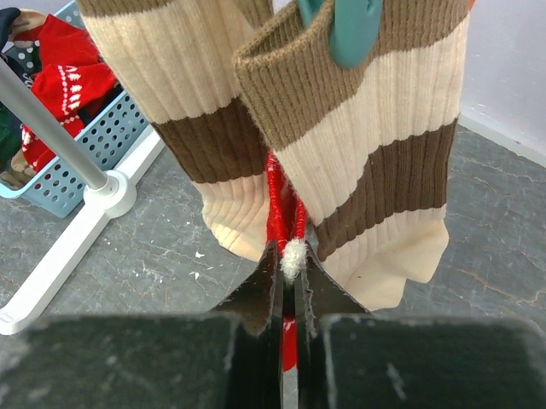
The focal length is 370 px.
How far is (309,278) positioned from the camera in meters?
0.100

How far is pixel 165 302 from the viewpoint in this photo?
0.424 meters

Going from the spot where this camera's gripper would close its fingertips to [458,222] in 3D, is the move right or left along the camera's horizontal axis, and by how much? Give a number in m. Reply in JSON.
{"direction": "right", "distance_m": 0.211}

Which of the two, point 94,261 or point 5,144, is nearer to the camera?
point 94,261

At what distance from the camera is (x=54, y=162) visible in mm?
432

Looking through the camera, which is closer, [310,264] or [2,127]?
[310,264]

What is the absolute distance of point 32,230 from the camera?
19.30 inches

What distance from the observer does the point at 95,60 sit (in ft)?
1.676

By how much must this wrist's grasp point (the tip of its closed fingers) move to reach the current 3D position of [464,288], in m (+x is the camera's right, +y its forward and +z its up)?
(0.201, 0.238, -0.074)

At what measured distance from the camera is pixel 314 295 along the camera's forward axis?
0.088 metres

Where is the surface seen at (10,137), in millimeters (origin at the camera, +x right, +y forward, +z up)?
(-347, 508, 89)

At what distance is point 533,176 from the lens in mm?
435

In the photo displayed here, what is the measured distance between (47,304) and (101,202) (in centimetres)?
13.0

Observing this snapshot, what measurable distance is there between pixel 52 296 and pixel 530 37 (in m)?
0.606

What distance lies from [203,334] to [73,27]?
633 mm

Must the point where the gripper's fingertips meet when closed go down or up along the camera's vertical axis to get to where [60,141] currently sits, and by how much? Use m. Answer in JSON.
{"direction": "up", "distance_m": 0.079}

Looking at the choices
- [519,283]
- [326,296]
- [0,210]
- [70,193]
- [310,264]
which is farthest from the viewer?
[0,210]

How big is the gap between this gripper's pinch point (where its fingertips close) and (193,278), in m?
0.308

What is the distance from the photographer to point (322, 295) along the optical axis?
88 mm

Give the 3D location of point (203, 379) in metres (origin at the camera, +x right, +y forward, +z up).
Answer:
(-0.006, 0.031, -0.015)

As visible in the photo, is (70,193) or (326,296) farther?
(70,193)

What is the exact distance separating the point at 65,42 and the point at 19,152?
0.162 m

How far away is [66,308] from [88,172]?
0.159 m

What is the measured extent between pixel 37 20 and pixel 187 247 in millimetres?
388

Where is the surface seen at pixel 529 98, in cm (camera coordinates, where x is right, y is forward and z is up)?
(30.8, 42.2, 12.8)

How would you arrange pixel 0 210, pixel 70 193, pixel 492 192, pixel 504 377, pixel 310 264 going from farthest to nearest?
1. pixel 0 210
2. pixel 70 193
3. pixel 492 192
4. pixel 310 264
5. pixel 504 377

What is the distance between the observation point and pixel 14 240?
0.487 m
